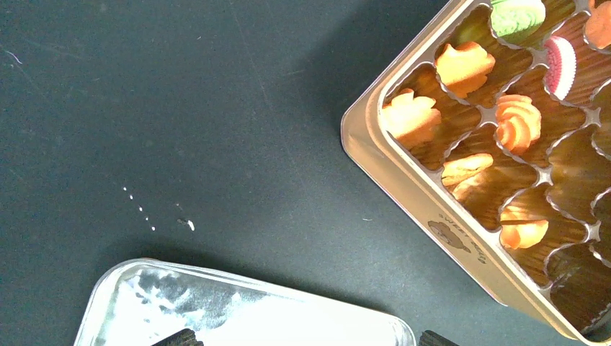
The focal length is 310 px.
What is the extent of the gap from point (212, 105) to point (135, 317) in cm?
12.4

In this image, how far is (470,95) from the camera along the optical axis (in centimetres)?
18.0

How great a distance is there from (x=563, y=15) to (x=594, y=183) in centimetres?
9.6

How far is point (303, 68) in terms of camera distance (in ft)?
0.627

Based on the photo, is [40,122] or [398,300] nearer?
[40,122]

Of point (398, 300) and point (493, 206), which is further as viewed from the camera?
point (398, 300)

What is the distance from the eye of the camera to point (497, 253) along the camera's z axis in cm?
15.0

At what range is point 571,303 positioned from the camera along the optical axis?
0.602ft

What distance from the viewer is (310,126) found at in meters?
0.191

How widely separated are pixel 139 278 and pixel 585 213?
0.808 ft

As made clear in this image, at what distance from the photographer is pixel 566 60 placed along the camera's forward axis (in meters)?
0.169

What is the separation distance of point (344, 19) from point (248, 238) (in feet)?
0.483

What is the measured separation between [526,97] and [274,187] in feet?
0.500

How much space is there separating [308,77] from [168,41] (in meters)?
0.082

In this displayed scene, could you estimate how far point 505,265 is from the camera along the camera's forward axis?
0.504 feet

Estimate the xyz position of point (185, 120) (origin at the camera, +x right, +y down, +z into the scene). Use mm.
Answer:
(-70, -31, 178)

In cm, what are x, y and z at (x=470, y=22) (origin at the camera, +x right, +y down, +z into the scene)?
(8.3, -7.8, 15.9)

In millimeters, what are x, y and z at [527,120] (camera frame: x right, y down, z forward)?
(123, -31, 173)

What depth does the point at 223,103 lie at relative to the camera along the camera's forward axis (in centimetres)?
18.2

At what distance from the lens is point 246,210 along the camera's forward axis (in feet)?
0.601
